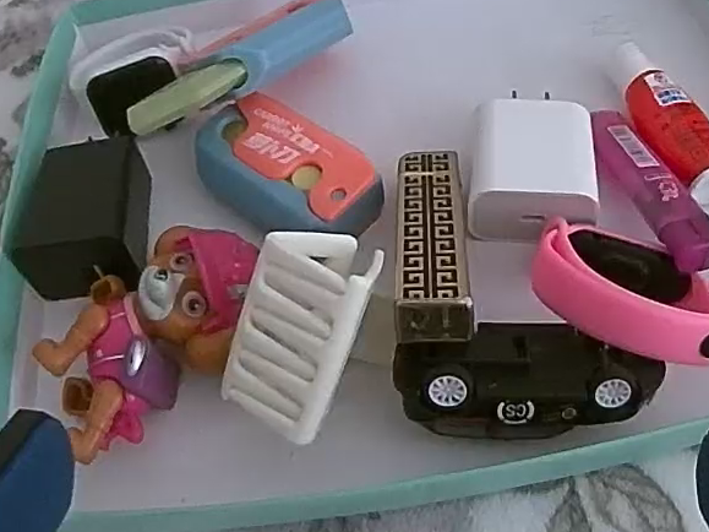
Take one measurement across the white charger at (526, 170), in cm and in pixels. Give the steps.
Real size ≈ 4.1 cm
Endpoints: (470, 170), (595, 170)
Size in pixels = 595 − 470 = 125 px
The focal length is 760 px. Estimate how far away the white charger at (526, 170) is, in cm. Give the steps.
Distance = focal length × real size / size in pixels = 760 × 4.1 / 125 = 24.9 cm
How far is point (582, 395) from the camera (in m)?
0.19
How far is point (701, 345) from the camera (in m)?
0.19
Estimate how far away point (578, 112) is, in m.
0.25
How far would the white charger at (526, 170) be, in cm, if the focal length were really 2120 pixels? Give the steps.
Distance = focal length × real size / size in pixels = 2120 × 4.1 / 125 = 69.5 cm
